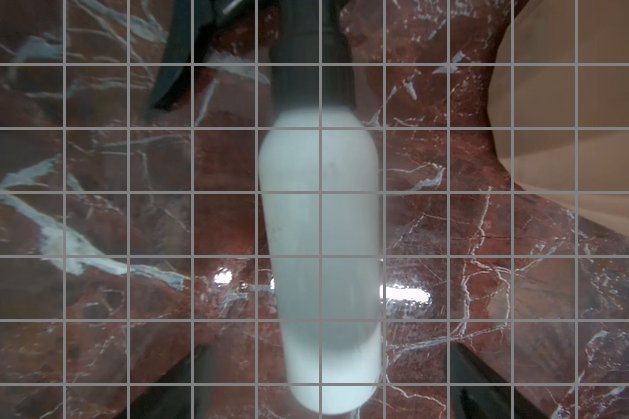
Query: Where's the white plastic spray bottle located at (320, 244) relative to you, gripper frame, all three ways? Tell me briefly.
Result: 0.3 cm to the left, 4.1 cm up and 1.0 cm forward from the fingertips.
